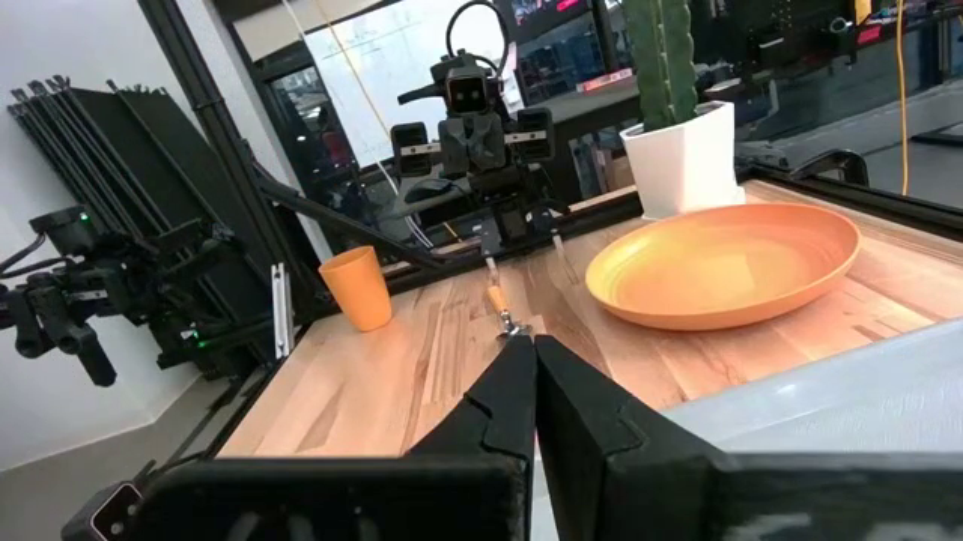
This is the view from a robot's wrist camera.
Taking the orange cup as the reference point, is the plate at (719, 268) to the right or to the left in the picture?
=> right
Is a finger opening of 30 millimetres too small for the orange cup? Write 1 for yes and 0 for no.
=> 1
